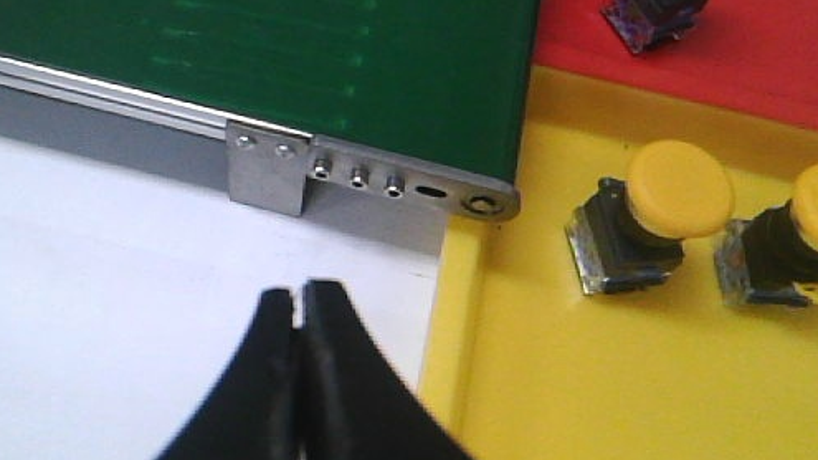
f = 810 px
If an object sitting exactly at the photo's centre swapped places with the red tray at (756, 55), which way would that object move, right or left?
right
If someone looks at this photo as it is, which side, left or right, should they search for the yellow tray at (660, 414)?
right
